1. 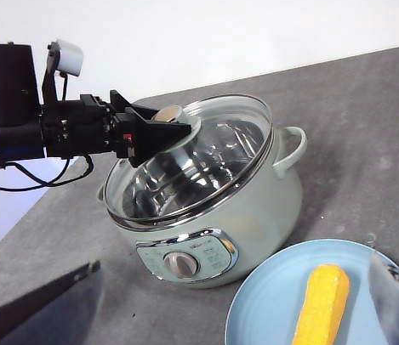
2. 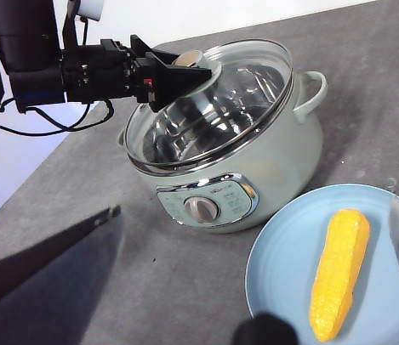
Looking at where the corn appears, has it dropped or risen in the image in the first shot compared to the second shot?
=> Dropped
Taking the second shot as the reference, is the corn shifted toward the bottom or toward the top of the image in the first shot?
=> Toward the bottom
